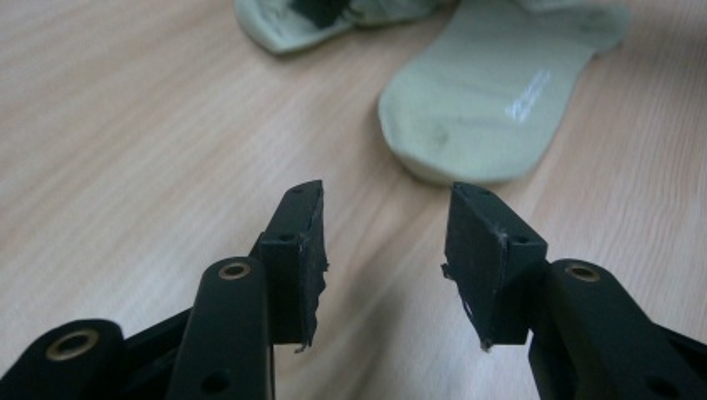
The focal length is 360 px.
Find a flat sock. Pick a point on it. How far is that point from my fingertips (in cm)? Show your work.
Where the fingertips would meet: at (384, 224), depth ≈ 11.4 cm
Flat sock: at (484, 100), depth ≈ 18.0 cm
Ahead = object depth - fingertip depth = 18.0 - 11.4 = 6.6 cm
Right of the fingertips ≈ 5.5 cm
Down from the fingertips ≈ -5.7 cm
Straight-line distance = sqrt(ahead^2 + right^2 + down^2) = sqrt(6.6^2 + 5.5^2 + (-5.7)^2) = 10.3 cm
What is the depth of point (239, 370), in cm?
4.9
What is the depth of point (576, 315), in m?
0.059
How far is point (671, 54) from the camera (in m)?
0.211
